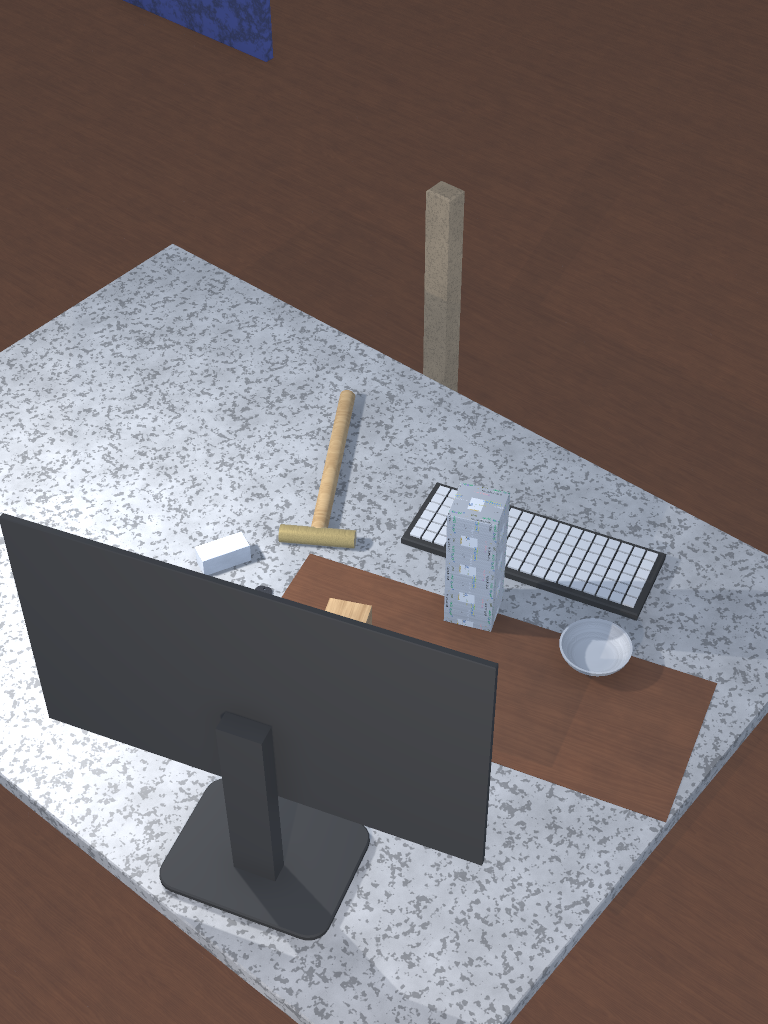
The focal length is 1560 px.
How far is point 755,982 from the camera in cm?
273.2

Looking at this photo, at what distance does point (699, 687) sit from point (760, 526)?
1526 millimetres

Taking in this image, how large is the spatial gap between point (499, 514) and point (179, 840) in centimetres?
57.4

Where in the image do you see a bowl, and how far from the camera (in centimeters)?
(595,646), 212.4 centimeters

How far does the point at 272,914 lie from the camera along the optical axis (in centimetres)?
182.9

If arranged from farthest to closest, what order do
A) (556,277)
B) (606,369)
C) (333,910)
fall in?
(556,277), (606,369), (333,910)

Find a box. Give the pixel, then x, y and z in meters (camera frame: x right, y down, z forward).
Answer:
[475,556], at (0.120, 0.059, 2.054)

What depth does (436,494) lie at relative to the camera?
2.32 metres

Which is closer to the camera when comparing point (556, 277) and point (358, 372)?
point (358, 372)

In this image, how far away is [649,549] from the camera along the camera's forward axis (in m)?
2.24

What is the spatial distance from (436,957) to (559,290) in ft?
8.65

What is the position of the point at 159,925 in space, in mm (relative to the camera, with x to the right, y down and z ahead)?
(-405, 746, 2817)

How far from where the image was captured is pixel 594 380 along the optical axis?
389.3 centimetres

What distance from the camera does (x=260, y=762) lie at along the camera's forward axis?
1695 mm

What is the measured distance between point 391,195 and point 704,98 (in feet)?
3.64

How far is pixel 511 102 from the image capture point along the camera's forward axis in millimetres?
4845

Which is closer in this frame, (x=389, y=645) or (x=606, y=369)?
(x=389, y=645)

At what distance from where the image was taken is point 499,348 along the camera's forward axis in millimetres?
3985

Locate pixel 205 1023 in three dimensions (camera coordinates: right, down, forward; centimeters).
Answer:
(-30.7, 87.8, 268.3)
